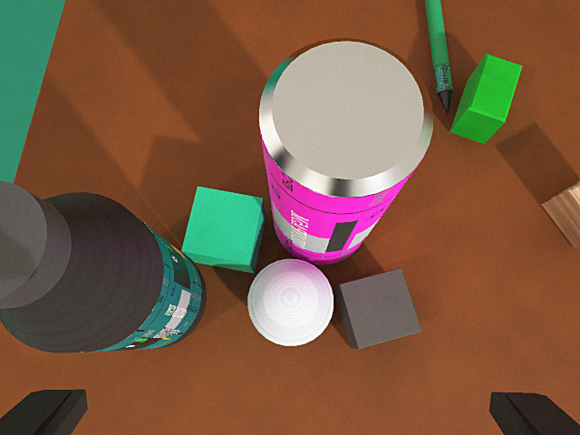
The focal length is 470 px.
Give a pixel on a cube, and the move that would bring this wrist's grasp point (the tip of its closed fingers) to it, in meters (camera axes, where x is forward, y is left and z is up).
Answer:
[377,309], offset (0.140, -0.042, -0.011)

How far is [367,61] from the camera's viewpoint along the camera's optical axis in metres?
0.144

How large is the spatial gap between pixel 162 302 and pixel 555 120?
0.823 feet

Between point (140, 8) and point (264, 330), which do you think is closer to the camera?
point (264, 330)

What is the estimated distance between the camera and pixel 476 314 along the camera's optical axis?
257mm

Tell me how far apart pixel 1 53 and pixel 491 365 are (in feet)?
4.075

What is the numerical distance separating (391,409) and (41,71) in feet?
3.733

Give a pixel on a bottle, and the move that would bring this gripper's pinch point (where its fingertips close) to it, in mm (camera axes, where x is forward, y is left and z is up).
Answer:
(91, 275), offset (49, 56, 16)

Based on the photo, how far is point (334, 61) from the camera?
144 millimetres

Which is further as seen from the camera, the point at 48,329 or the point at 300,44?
the point at 300,44

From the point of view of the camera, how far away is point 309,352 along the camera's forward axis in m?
0.252

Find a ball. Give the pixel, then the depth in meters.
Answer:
(290, 302), 0.216 meters

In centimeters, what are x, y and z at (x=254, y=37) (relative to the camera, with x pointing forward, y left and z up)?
(30.0, 2.3, 11.4)

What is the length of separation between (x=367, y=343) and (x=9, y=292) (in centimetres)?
15.7

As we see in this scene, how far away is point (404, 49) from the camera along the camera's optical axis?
0.298 m

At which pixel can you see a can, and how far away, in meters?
(340, 142), 0.138 meters

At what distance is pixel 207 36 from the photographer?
30.1 cm

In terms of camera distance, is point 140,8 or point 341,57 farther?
point 140,8

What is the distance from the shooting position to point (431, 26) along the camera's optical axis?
0.962ft

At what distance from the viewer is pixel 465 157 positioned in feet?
0.917

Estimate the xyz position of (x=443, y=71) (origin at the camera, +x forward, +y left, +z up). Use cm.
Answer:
(28.3, -9.2, 8.7)

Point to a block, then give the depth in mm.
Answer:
(225, 229), 234 mm

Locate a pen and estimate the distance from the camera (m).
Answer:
(439, 52), 0.287 m
